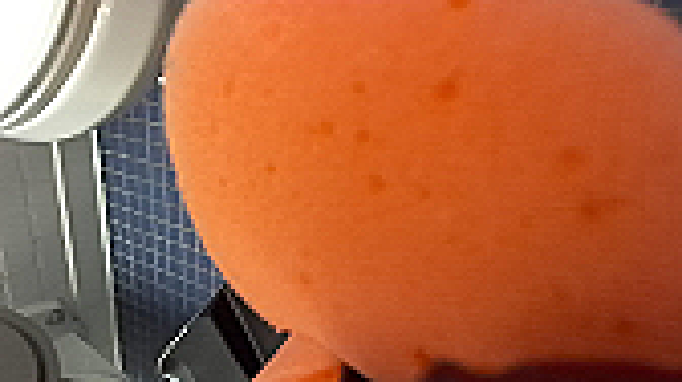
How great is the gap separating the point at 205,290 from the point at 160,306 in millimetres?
208

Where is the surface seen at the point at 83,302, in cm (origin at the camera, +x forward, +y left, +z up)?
(104.6, 73.7, -32.2)

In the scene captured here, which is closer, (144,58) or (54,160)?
(144,58)

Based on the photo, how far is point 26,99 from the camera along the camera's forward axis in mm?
317

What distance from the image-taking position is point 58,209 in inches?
37.08

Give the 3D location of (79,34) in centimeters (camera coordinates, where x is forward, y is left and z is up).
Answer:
(28.2, 20.2, 12.8)

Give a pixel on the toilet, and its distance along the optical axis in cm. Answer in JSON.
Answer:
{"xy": [62, 58], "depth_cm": 29.2}

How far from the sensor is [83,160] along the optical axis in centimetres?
96.4

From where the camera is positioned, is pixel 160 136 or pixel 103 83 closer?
pixel 103 83

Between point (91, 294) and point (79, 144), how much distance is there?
0.45 m

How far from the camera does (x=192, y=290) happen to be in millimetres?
954

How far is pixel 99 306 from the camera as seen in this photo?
109.2cm

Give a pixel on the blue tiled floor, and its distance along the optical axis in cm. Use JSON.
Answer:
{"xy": [148, 229], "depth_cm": 97.0}

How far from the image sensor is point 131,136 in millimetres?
907

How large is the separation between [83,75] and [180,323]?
0.87 m

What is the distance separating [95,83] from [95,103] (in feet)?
0.10

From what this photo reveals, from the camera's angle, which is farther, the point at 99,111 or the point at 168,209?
the point at 168,209

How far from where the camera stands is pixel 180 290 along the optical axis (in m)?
0.98

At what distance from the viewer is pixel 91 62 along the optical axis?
305 mm

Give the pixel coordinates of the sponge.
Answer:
(436,184)
